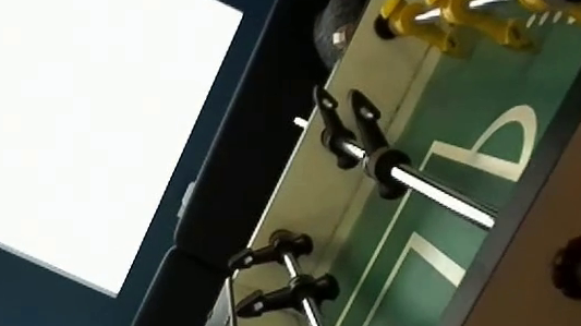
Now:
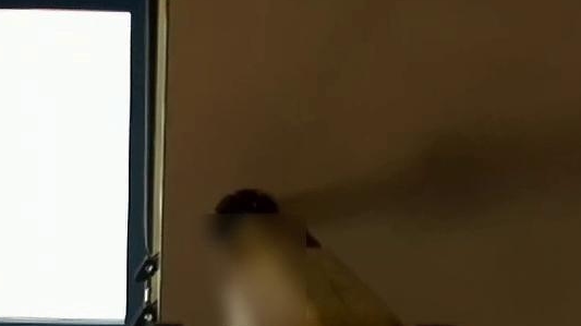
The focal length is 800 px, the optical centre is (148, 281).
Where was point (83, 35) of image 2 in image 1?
[190, 18]
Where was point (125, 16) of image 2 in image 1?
[237, 16]
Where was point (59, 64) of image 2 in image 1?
[158, 34]
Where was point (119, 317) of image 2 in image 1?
[111, 289]
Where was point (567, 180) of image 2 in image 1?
out of view
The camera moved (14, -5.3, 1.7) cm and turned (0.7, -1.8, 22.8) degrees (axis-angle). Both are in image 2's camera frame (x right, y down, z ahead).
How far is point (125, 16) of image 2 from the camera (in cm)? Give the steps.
Match in image 1: (237, 16)
Lens distortion: small
Without the rotation = (237, 16) rotated by (-0.7, 1.8, -22.8) degrees = (154, 7)
Shift in x = 154 - 125 = 29 px
Pixels from centre = 154 - 148 = 6 px
Depth = (focal length * move right - pixels from centre * move ahead) / shift = (800 * 14 - 6 * 1.7) / 29 = (11200 - 10.2) / 29 = 11189.8 / 29 = 385.9 cm
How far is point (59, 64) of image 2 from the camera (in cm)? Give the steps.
Match in image 1: (158, 34)
Lens distortion: small
Without the rotation = (158, 34) rotated by (-0.7, 1.8, -22.8) degrees = (88, 55)
Shift in x = 88 - 59 = 29 px
Pixels from centre = 88 - 148 = -60 px
Depth = (focal length * move right - pixels from centre * move ahead) / shift = (800 * 14 - (-60) * 1.7) / 29 = (11200 - (-102)) / 29 = 11302 / 29 = 389.7 cm
